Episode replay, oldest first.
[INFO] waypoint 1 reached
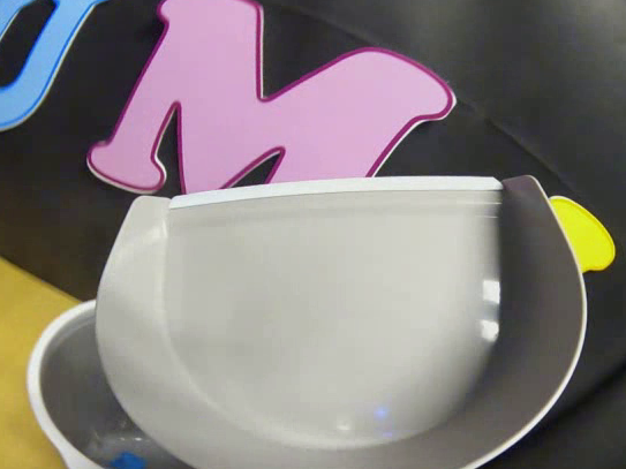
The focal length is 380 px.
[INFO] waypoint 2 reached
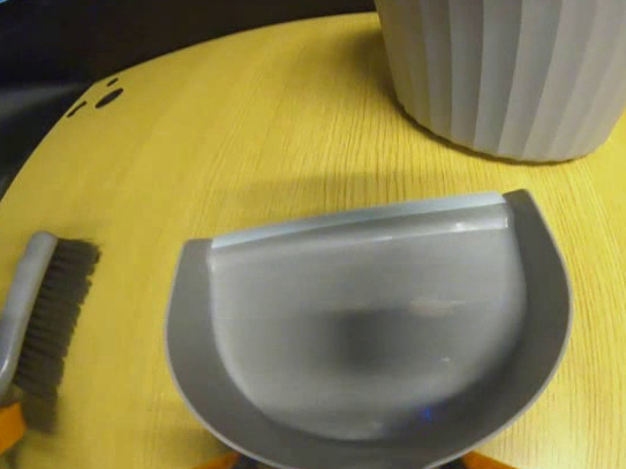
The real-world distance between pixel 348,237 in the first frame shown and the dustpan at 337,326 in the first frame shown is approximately 46 mm.
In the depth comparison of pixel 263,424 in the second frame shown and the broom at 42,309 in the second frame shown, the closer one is pixel 263,424 in the second frame shown.
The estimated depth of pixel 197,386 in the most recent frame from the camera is 148 mm.
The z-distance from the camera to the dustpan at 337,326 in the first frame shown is 152 mm.
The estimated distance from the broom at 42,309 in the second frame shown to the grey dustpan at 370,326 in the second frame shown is 237 mm.
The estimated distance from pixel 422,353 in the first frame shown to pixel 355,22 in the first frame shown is 408 mm.
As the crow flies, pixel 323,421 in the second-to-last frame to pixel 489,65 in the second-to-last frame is 461 mm.
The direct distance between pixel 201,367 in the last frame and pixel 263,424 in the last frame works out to 44 mm.
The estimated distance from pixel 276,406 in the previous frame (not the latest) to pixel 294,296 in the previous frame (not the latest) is 55 mm.
